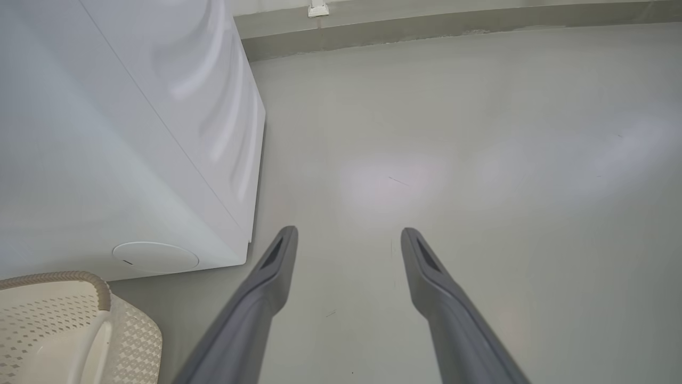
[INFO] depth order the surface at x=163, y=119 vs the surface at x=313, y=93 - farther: surface at x=313, y=93
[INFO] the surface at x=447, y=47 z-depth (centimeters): 77.5
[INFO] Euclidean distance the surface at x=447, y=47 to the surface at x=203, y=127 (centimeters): 75.8
